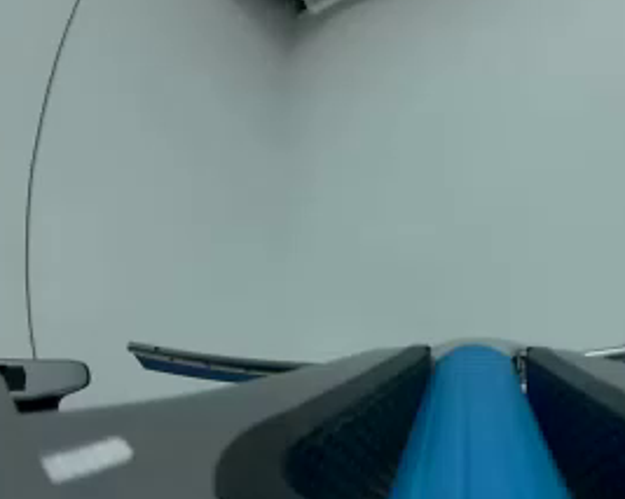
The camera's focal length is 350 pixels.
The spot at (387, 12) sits 1296 mm from the camera.
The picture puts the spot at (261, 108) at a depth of 1486 mm.
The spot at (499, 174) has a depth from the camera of 863 mm.
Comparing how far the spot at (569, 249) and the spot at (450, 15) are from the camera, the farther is the spot at (450, 15).
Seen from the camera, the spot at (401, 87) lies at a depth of 1166 mm.
